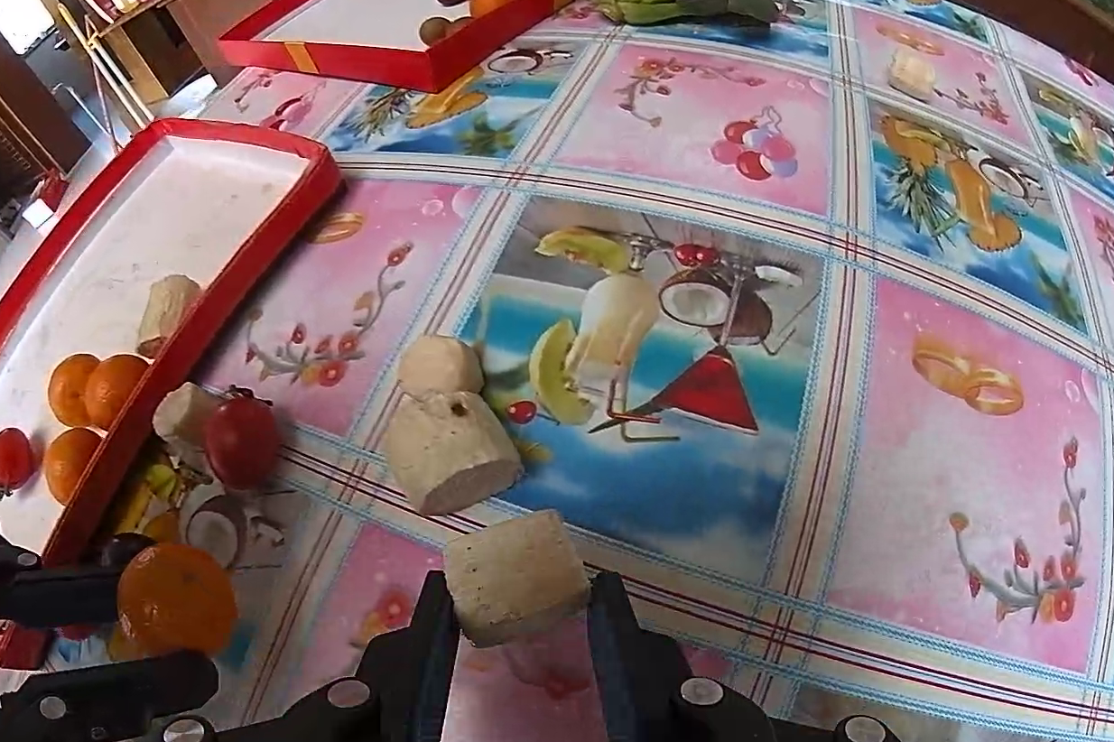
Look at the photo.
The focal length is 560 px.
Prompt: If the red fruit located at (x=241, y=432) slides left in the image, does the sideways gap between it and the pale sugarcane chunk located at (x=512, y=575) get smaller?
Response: no

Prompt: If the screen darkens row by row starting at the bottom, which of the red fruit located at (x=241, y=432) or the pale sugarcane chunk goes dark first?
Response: the pale sugarcane chunk

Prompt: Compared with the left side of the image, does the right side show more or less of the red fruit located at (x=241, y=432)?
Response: less

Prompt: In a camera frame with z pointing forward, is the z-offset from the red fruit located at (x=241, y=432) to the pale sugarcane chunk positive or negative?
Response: negative

